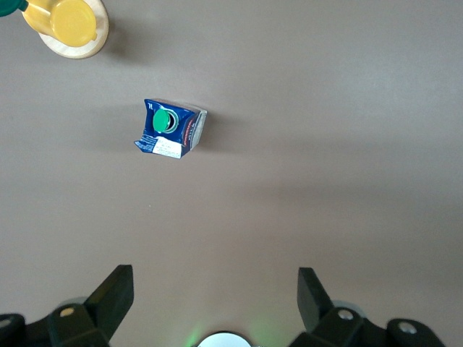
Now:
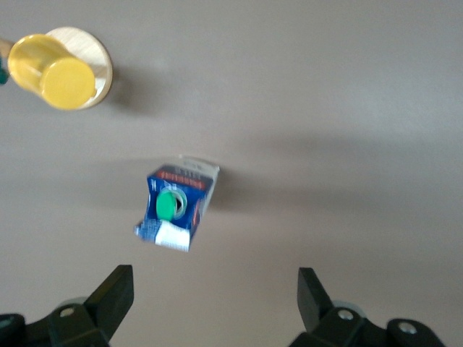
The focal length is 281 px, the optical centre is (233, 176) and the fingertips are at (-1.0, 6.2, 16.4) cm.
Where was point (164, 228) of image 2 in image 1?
[160, 142]
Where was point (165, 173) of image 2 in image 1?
[159, 100]
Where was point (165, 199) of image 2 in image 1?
[160, 115]
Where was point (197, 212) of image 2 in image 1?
[187, 134]
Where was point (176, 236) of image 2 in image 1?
[169, 148]
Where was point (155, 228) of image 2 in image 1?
[152, 142]
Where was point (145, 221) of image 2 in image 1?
[144, 137]
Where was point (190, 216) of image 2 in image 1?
[181, 133]
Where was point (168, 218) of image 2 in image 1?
[162, 132]
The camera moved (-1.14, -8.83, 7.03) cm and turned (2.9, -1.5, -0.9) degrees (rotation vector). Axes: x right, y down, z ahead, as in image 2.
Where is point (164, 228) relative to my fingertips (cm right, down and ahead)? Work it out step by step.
Same point in image 1: (160, 142)
Lens distortion: small
Corrected for the turn = (160, 142) rotated by (-2.9, 1.5, 0.9) degrees = (169, 155)
Shift in y = 155 − 228 = -73 px
Pixels from centre = 155 − 176 = -21 px
Depth = (focal length × move down − pixels from centre × move ahead) ÷ shift = (281 × (-8.83) − (-21) × 7.03) ÷ (-73) = (-2481.23 − (-147.63)) ÷ (-73) = -2333.6 ÷ (-73) = 32.0 cm
Right of the camera = (x − centre x) × depth ÷ focal length = (164 − 233) × 32.0 ÷ 281 = -7.9 cm
Down from the camera = (y − centre y) × depth ÷ focal length = (228 − 176) × 32.0 ÷ 281 = 5.9 cm
From the fingertips = (right, down, depth) − fingertips = (-7.9, 5.9, 32.0) − (-1.0, 6.2, 16.4) = (-6.9, -0.3, 15.6) cm
Would closing now pinch that exact spot? no
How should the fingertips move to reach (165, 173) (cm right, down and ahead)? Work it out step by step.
Same point in image 1: (159, 100)
Lens distortion: small
Corrected for the turn = (159, 100) rotated by (-2.9, 1.5, 0.9) degrees = (169, 114)
Shift in y = 114 − 173 = -59 px
Pixels from centre = 114 − 176 = -62 px
Depth = (focal length × move down − pixels from centre × move ahead) ÷ shift = (281 × (-8.83) − (-62) × 7.03) ÷ (-59) = (-2481.23 − (-435.86)) ÷ (-59) = -2045.37 ÷ (-59) = 34.7 cm
Right of the camera = (x − centre x) × depth ÷ focal length = (165 − 233) × 34.7 ÷ 281 = -8.4 cm
Down from the camera = (y − centre y) × depth ÷ focal length = (173 − 176) × 34.7 ÷ 281 = -0.4 cm
From the fingertips = (right, down, depth) − fingertips = (-8.4, -0.4, 34.7) − (-1.0, 6.2, 16.4) = (-7.4, -6.6, 18.3) cm
Would closing now pinch that exact spot? no
